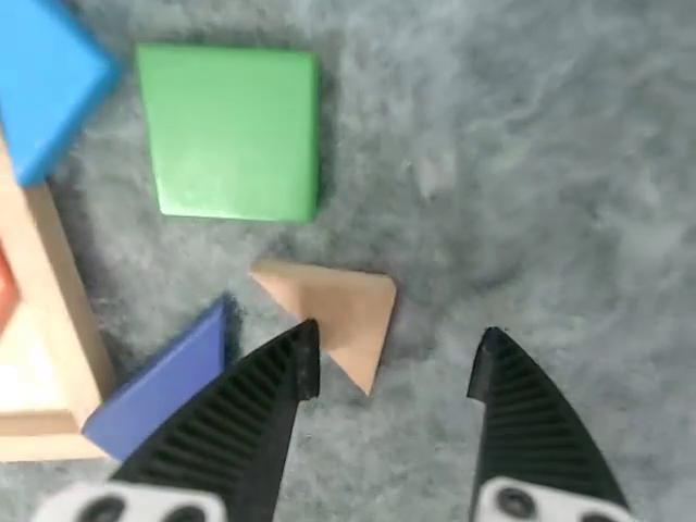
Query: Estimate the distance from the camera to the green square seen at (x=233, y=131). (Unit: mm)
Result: 103
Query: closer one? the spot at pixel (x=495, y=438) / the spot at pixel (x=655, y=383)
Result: spot at pixel (x=495, y=438)
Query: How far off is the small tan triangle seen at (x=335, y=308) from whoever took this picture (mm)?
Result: 125
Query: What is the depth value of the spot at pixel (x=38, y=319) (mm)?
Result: 122
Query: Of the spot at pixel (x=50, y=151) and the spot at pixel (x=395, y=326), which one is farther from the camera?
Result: spot at pixel (x=395, y=326)
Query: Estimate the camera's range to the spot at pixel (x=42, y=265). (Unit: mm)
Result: 116
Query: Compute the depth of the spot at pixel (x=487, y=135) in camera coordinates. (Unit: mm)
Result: 107
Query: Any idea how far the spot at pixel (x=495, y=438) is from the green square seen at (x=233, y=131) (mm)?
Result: 78
